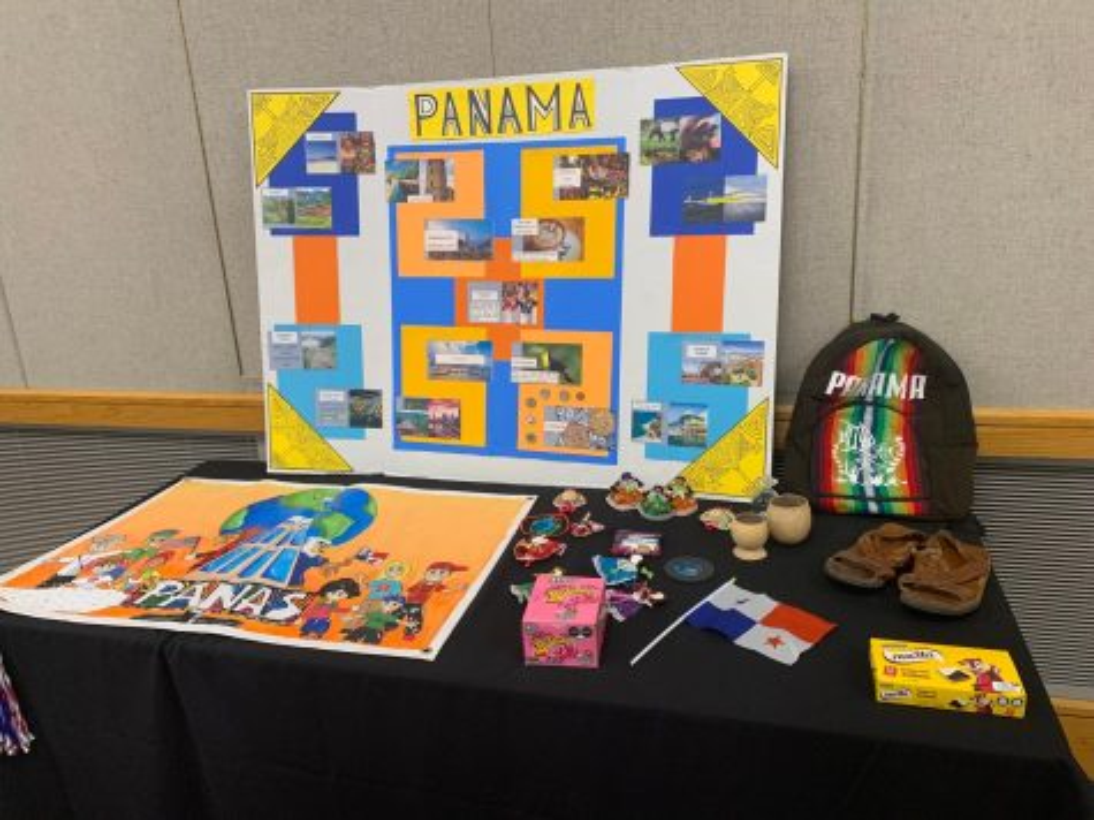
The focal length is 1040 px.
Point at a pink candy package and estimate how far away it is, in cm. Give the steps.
Location: (565, 623)
Opposite edges: (551, 664), (579, 576)
Size in the image = sqrt((579 - 551)**2 + (664 - 576)**2) = 92 px
Real size ~ 14.8 cm
Distance from the camera = focal length * real size / size in the image = 1040 * 14.8 / 92 = 167.3 cm
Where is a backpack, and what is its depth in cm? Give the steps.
Location: (883, 427)
Opposite edges: (855, 323), (910, 517)
Size in the image = sqrt((910 - 855)**2 + (517 - 323)**2) = 202 px
Real size ~ 40.2 cm
Distance from the camera = focal length * real size / size in the image = 1040 * 40.2 / 202 = 207.0 cm
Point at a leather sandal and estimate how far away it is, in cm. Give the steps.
Location: (876, 556)
Opposite edges: (830, 576), (922, 533)
Size in the image = sqrt((922 - 830)**2 + (576 - 533)**2) = 102 px
Real size ~ 18.2 cm
Distance from the camera = focal length * real size / size in the image = 1040 * 18.2 / 102 = 185.6 cm
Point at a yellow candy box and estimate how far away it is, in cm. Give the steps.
Location: (945, 678)
Opposite edges: (871, 664), (1023, 692)
Size in the image = sqrt((1023 - 871)**2 + (692 - 664)**2) = 155 px
Real size ~ 23.0 cm
Distance from the camera = focal length * real size / size in the image = 1040 * 23.0 / 155 = 154.3 cm
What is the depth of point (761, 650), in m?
1.676
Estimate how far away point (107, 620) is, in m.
1.843
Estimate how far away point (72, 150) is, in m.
2.612
